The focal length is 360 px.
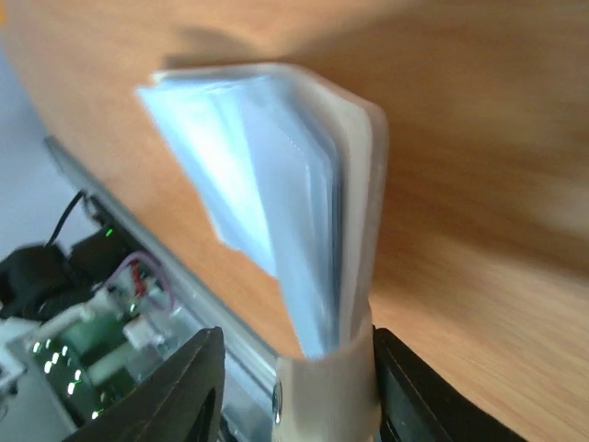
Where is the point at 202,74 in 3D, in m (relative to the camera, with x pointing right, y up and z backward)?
(-0.037, 0.060, -0.150)

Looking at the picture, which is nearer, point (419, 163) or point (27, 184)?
point (419, 163)

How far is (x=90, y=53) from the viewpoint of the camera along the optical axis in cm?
23.7

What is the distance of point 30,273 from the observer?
413 mm

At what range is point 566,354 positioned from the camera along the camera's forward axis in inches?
3.69

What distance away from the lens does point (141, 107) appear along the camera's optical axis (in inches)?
8.71

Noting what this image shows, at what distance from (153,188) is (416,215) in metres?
0.242

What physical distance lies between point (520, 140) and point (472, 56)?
0.020 meters

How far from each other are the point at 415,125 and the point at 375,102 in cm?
1.3

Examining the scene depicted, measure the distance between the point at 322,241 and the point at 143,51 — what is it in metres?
0.148

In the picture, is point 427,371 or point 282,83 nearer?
point 427,371

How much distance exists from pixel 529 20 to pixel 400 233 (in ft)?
0.216

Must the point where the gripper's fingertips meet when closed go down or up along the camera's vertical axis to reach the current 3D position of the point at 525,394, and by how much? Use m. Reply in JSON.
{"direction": "down", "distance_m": 0.021}

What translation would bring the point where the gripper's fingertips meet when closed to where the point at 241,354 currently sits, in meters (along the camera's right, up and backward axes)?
(-0.052, -0.103, -0.270)

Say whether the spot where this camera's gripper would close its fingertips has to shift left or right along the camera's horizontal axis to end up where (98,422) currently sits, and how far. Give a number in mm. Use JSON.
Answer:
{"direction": "left", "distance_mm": 29}

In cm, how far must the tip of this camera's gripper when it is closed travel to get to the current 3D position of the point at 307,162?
5.0

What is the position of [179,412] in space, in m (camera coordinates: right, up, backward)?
(-0.020, -0.035, -0.065)

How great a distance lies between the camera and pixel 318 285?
0.095 meters

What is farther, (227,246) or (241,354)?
(241,354)

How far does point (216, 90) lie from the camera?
13.1 cm

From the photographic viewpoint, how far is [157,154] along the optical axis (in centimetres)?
24.5

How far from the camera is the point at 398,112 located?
9.3 centimetres

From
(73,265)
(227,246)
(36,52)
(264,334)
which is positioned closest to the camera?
(227,246)

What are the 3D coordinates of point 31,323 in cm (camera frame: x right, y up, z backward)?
(-31.0, -12.5, -42.6)

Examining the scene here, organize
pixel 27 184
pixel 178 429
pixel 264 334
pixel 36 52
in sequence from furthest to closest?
pixel 27 184 → pixel 36 52 → pixel 264 334 → pixel 178 429

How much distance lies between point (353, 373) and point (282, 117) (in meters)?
0.071

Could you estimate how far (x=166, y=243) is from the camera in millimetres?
368
